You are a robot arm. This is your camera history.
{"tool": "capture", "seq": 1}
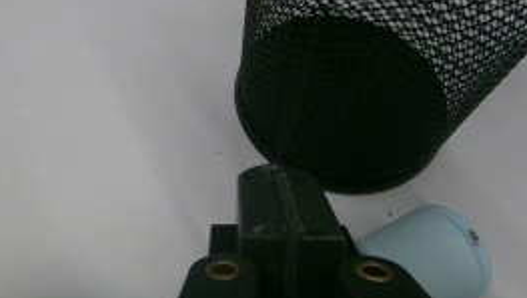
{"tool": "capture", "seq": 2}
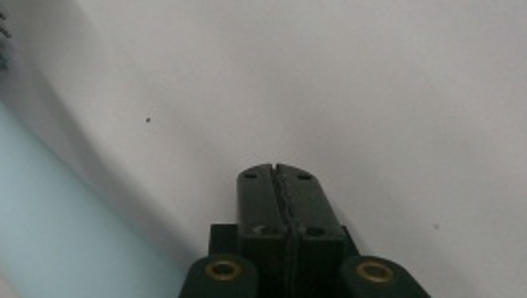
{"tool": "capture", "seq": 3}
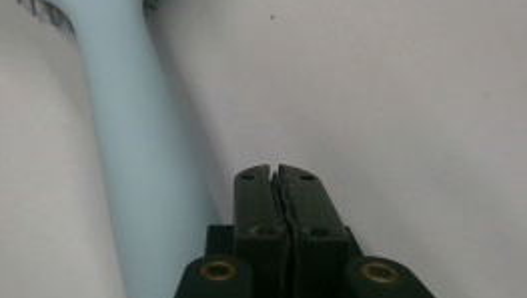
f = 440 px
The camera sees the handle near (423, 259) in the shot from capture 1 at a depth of 119 mm.
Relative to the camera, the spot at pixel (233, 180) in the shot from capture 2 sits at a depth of 116 mm.
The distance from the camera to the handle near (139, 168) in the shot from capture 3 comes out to 118 mm.
